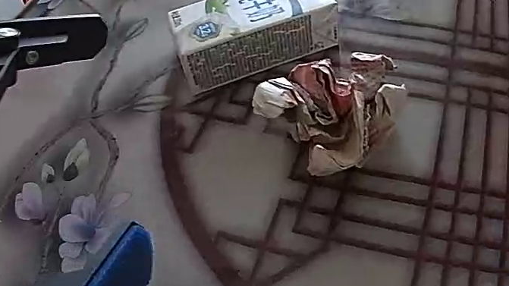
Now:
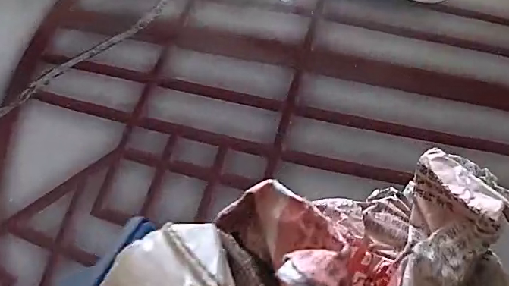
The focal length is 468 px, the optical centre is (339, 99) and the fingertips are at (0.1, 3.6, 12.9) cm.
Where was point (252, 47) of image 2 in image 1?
[305, 39]
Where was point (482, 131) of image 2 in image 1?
[413, 71]
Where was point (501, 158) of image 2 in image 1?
[421, 82]
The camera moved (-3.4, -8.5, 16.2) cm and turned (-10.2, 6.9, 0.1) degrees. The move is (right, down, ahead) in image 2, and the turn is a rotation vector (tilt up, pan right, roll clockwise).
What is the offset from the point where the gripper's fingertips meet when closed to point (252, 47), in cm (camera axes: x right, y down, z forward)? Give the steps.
Same point in image 1: (305, 39)
Lens distortion: small
With the camera's turn undone = (305, 39) rotated by (10.2, -6.9, -0.1) degrees = (245, -50)
Parallax in y = -50 − 47 = -97 px
Pixels from centre = -50 − 99 = -149 px
Depth = (focal length × move down − pixels from centre × move ahead) / parallax = (468 × (-8.5) − (-149) × 16.2) / (-97) = (-3978 − (-2413.8)) / (-97) = -1564.2 / (-97) = 16.1 cm
Right of the camera = (x − centre x) × depth / focal length = (252 − 339) × 16.1 / 468 = -3.0 cm
Down from the camera = (y − centre y) × depth / focal length = (47 − 99) × 16.1 / 468 = -1.8 cm
Offset = (right, down, depth) − fingertips = (-3.0, -1.8, 16.1) − (0.1, 3.6, 12.9) = (-3.1, -5.4, 3.2) cm
Would the fingertips close on that exact spot? no
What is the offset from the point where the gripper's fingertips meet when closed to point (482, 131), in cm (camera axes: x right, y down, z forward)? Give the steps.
Same point in image 1: (413, 71)
Lens distortion: small
With the camera's turn undone = (413, 71) rotated by (10.2, -6.9, -0.1) degrees = (357, -14)
Parallax in y = -14 − 131 = -145 px
Pixels from centre = -14 − 99 = -113 px
Depth = (focal length × move down − pixels from centre × move ahead) / parallax = (468 × (-8.5) − (-113) × 16.2) / (-145) = (-3978 − (-1830.6)) / (-145) = -2147.4 / (-145) = 14.8 cm
Right of the camera ≈ 4.7 cm
Down from the camera ≈ 1.1 cm
Offset = (right, down, depth) − fingertips = (4.7, 1.1, 14.8) − (0.1, 3.6, 12.9) = (4.6, -2.5, 1.9) cm
Would the fingertips close on that exact spot? no
